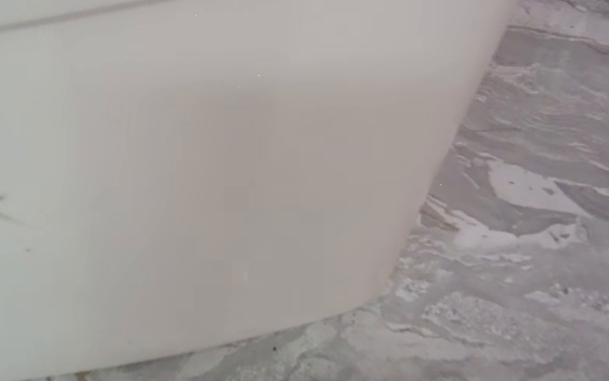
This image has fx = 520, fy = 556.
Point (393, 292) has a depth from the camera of 20 cm.
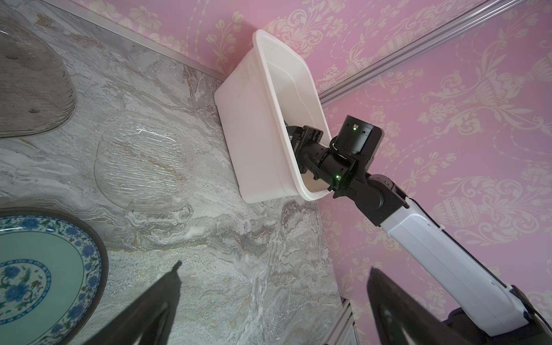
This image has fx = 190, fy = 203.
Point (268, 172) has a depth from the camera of 39 cm.
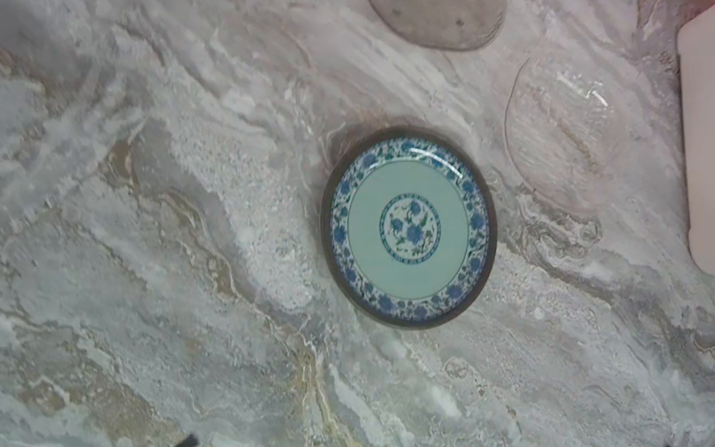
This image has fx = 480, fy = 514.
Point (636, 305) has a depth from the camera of 45 cm.
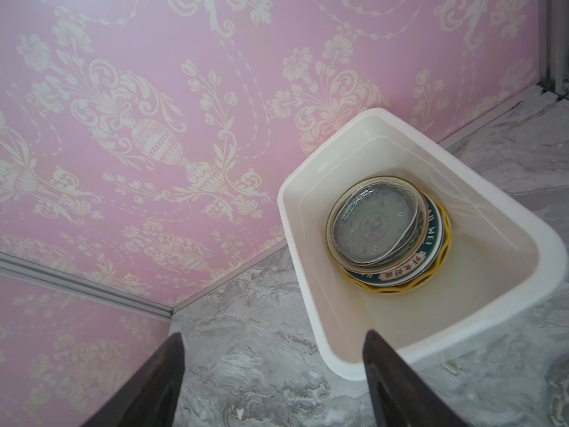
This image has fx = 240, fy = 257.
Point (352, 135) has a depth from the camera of 43 cm.
